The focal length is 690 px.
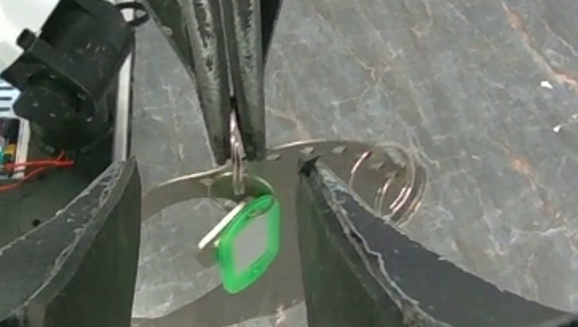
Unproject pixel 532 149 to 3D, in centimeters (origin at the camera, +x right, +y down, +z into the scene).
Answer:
(21.0, -1.4, 62.2)

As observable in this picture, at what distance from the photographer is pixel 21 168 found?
0.544 metres

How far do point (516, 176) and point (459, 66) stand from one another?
117mm

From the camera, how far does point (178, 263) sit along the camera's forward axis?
1.751 ft

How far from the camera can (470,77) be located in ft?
2.134

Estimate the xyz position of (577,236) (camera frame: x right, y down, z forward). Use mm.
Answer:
(231, 57, 588)

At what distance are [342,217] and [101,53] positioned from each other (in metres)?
0.386

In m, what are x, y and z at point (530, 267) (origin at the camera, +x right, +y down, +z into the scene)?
(0.188, 0.079, 0.570)

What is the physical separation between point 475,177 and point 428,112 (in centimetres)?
7.1

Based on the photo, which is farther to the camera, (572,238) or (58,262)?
(572,238)

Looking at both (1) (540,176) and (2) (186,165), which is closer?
(2) (186,165)

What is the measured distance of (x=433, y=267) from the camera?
92 millimetres

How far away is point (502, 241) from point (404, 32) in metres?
0.216

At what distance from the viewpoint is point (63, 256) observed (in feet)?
0.297

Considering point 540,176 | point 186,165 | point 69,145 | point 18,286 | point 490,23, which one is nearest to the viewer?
point 18,286

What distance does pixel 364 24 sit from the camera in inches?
26.24

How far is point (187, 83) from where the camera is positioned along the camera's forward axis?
61.1 centimetres

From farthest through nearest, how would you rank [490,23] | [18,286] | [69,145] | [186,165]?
[490,23] > [186,165] > [69,145] > [18,286]

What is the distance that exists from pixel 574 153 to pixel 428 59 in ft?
0.488

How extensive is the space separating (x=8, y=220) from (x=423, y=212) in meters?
0.331

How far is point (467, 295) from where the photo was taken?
0.268 ft

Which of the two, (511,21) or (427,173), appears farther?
(511,21)

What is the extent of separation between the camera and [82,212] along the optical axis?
11.0 cm
